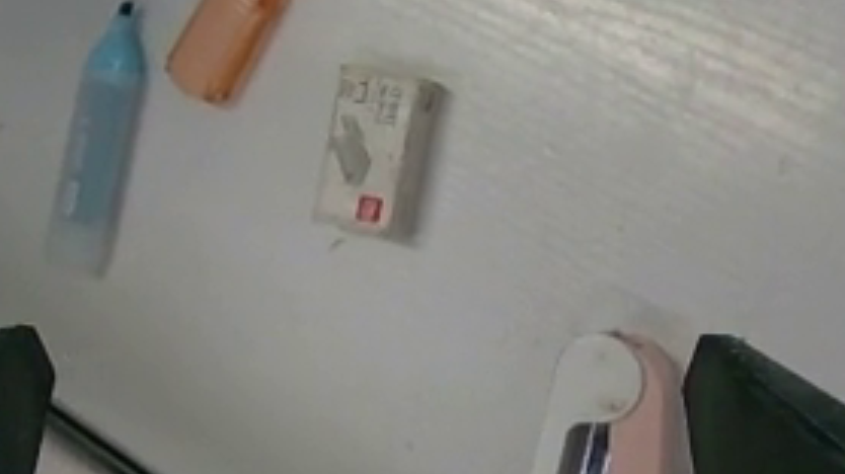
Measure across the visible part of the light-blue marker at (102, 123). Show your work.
Real span ≈ 10.4 cm
Endpoints: (74, 265), (128, 0)
Span in pixels = √((128 − 74)² + (265 − 0)²) = 270 px
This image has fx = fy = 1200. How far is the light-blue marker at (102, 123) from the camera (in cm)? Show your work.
Depth = focal length × real span ÷ span in pixels = 1200 × 10.4 ÷ 270 = 46.2 cm
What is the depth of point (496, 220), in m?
0.389
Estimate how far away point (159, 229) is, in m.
0.446
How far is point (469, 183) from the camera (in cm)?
39.3
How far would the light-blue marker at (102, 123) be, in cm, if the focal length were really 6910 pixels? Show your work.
Depth = focal length × real span ÷ span in pixels = 6910 × 10.4 ÷ 270 = 266.2 cm
